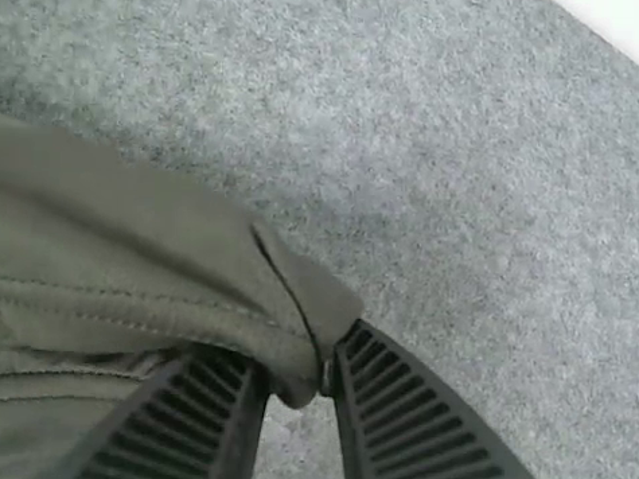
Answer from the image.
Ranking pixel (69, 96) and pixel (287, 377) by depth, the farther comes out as pixel (69, 96).
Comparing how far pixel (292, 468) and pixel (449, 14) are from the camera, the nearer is pixel (292, 468).
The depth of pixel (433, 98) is 345 mm.
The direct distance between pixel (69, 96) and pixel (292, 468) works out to 199 mm.
